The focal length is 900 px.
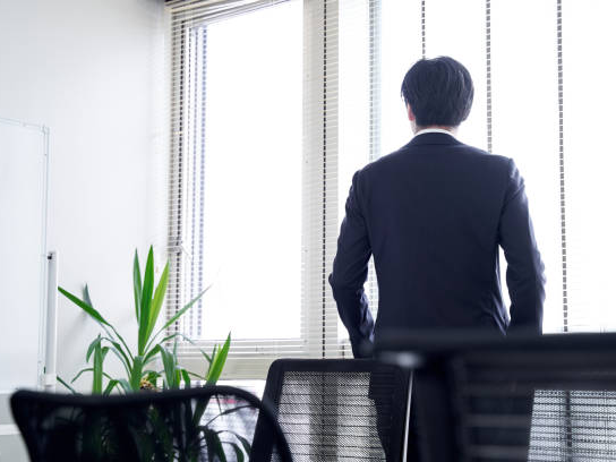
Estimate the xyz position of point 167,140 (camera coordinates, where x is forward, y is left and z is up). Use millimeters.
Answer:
(4921, 771, 492)

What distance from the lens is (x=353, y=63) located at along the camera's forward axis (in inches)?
169

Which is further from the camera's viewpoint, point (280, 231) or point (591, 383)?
point (280, 231)

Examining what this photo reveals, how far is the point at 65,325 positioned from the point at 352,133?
1632mm

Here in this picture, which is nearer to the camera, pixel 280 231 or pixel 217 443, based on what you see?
pixel 217 443

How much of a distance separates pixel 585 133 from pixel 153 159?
7.67 ft

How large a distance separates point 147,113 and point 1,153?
121 centimetres

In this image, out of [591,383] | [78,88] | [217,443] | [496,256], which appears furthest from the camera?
[78,88]

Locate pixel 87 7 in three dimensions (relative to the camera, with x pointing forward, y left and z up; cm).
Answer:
(457, 112, 113)

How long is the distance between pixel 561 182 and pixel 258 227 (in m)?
1.62

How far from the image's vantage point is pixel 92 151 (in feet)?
14.7

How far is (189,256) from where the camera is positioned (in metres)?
4.78

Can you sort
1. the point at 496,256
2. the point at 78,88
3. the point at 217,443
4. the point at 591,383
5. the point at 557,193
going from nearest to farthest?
1. the point at 591,383
2. the point at 217,443
3. the point at 496,256
4. the point at 557,193
5. the point at 78,88

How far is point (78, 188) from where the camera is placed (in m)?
4.39

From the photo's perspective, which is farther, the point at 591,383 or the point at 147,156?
the point at 147,156

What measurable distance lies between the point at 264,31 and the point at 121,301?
1.59m

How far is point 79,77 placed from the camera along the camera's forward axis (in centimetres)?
448

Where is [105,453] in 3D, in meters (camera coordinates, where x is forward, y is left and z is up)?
(1.05, 0.24, -0.26)

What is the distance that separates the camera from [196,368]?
15.4ft

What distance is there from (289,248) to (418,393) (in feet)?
11.9

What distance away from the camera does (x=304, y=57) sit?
4469mm

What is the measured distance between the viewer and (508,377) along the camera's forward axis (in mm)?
770

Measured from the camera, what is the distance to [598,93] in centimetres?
353
